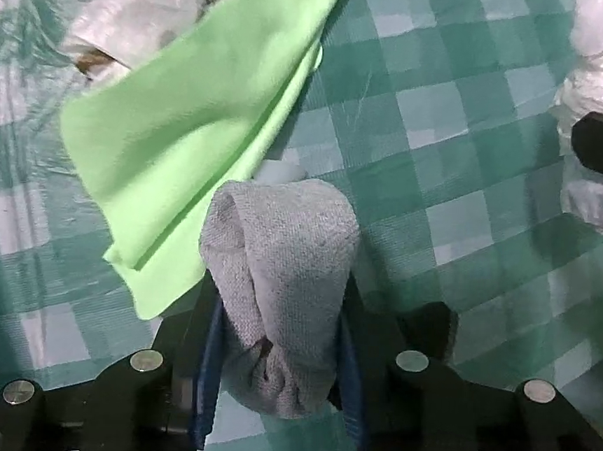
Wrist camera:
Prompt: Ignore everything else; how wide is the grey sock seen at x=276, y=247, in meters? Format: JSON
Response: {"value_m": 0.031}

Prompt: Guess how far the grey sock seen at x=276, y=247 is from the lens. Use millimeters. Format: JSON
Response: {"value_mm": 100}

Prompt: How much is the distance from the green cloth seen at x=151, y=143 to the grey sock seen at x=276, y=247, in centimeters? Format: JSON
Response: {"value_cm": 8.9}

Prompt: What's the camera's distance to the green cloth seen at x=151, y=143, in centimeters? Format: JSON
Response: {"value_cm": 16.7}

